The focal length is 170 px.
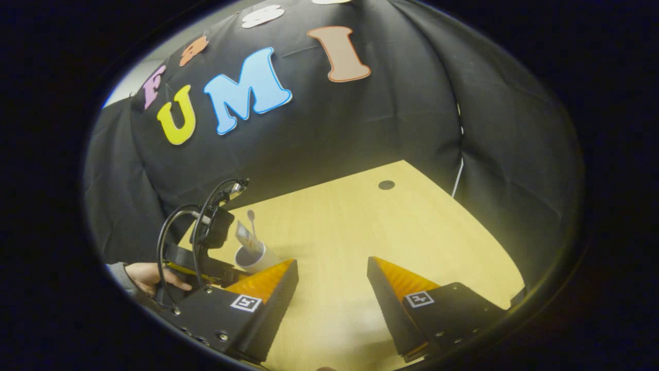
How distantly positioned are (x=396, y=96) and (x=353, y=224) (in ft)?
1.646

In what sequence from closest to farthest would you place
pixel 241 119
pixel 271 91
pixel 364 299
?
pixel 364 299, pixel 271 91, pixel 241 119

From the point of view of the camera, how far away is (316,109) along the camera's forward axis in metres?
0.490

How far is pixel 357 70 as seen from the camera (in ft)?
1.336

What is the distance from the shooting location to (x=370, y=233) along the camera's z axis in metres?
0.362

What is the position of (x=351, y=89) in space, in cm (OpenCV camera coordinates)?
(7.2, -38.0, 45.1)

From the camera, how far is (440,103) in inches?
17.04

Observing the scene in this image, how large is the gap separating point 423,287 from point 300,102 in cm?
58.6

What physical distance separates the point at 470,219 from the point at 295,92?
65.0 centimetres

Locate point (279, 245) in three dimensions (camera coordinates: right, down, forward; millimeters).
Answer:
(-134, 164, 405)

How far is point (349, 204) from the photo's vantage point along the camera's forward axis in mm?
481

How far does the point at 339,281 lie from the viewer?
0.270 m

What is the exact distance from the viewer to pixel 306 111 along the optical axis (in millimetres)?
491

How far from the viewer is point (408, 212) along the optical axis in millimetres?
380

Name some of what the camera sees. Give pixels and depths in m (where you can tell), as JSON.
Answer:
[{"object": "cup", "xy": [250, 261]}, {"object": "wall cloth", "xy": [360, 118], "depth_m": 0.512}]

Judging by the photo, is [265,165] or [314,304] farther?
[265,165]

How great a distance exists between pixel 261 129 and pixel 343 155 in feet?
1.049

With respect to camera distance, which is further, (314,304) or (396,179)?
(396,179)
